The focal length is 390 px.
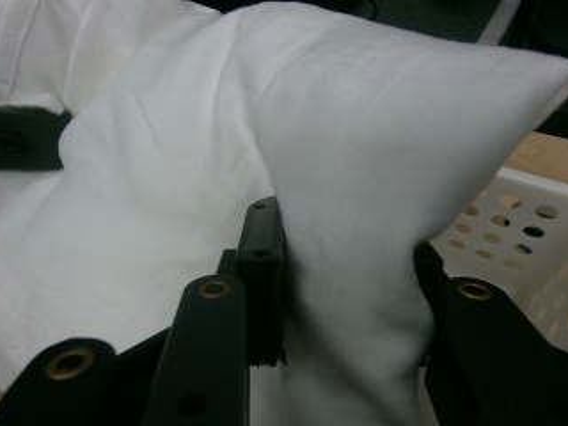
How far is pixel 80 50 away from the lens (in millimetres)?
156

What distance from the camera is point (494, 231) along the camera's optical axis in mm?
198

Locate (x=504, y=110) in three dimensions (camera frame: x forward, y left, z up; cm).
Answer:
(6.3, -3.6, 1.7)

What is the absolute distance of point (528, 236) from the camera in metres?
0.19

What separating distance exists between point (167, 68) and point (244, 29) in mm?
33

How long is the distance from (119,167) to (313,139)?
0.281ft

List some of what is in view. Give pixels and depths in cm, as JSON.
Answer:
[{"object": "pillow", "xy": [361, 267], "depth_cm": 7.6}]

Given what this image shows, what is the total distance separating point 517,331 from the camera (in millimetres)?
61

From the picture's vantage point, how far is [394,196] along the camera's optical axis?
7.3cm

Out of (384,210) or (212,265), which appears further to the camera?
(212,265)

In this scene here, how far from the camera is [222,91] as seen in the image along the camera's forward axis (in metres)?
0.12

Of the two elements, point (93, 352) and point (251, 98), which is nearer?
point (93, 352)

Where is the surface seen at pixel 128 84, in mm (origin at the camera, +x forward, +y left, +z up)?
(154, 62, 52)

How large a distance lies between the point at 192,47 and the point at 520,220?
166 mm

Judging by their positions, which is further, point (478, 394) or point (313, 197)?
point (313, 197)

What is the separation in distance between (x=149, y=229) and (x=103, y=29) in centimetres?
9.3

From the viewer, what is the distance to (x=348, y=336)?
0.254 ft

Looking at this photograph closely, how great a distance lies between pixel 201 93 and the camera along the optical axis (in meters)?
0.13
